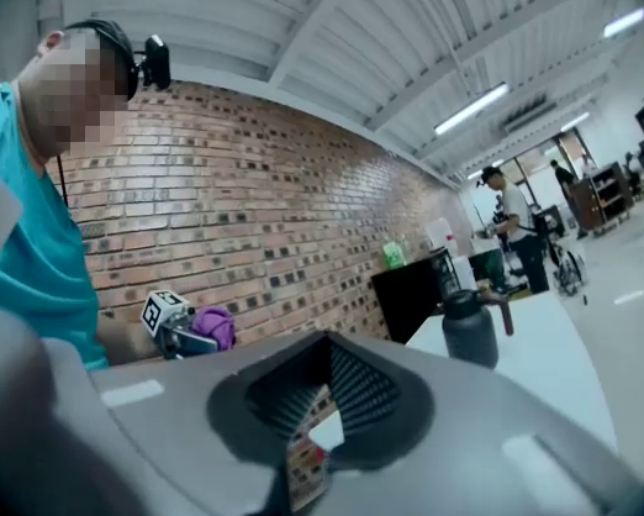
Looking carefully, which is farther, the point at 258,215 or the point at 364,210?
the point at 364,210

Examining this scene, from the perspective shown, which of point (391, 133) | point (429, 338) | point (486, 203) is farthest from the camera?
point (486, 203)

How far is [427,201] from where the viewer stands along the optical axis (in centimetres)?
250.0

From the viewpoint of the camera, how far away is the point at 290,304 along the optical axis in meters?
0.822

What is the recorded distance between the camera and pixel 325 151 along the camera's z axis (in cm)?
130.4

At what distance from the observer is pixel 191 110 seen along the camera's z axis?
2.366 feet

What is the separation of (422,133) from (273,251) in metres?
3.453

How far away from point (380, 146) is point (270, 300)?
2.251 metres

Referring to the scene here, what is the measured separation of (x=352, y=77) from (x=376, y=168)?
1.025 m

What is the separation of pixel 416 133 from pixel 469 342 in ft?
11.414

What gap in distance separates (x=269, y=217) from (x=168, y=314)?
658 mm

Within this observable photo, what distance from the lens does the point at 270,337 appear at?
727mm

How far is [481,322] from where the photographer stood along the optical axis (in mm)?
365

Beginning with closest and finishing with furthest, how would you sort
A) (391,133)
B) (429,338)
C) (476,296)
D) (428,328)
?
(476,296) → (429,338) → (428,328) → (391,133)

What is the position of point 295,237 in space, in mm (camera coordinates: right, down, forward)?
(-134, -103, 932)

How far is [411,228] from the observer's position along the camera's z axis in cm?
182.8

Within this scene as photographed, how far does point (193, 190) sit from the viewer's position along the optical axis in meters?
0.673

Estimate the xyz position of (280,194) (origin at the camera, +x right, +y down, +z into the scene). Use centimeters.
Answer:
(-22.1, -33.7, 94.6)

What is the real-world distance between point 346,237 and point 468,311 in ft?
2.770

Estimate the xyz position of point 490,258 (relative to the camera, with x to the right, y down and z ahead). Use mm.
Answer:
(2614, 60, 2320)

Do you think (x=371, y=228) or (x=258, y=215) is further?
(x=371, y=228)

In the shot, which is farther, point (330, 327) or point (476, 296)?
point (330, 327)

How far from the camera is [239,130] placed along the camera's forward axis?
2.904 ft
